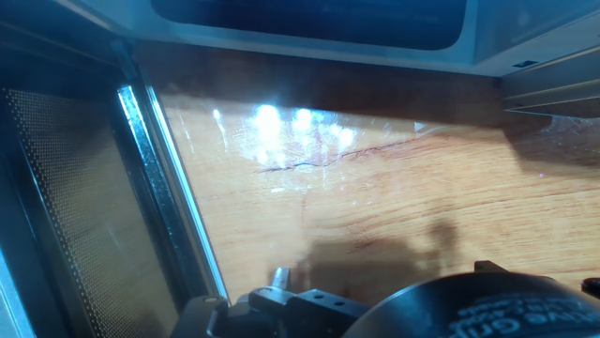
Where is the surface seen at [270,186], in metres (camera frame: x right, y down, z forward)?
(-0.036, 0.016, 0.427)

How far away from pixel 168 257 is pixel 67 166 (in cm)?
13.9

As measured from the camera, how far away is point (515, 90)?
0.378 meters

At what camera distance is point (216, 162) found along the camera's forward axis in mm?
426

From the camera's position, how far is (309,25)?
372 mm

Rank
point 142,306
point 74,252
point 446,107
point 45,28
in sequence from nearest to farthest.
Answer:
point 74,252 < point 45,28 < point 142,306 < point 446,107

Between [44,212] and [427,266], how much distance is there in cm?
34.3

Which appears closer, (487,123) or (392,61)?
(392,61)

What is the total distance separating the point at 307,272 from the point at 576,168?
288 mm

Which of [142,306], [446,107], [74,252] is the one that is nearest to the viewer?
[74,252]

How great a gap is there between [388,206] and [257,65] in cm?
19.3

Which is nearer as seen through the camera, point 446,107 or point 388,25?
point 388,25

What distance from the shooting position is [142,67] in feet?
1.331

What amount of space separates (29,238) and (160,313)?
6.66 inches

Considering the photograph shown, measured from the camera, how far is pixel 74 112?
11.42 inches

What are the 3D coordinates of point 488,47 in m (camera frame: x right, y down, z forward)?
(0.145, -0.098, 0.338)

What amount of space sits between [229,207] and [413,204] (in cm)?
18.6

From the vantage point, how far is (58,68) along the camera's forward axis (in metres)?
0.279

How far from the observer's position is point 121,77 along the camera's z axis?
361mm

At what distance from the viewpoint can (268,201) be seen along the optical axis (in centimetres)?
42.8

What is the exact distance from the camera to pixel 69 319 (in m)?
0.197

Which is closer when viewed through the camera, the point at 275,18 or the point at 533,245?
the point at 275,18

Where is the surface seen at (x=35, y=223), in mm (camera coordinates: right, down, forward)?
(-124, 24, 194)
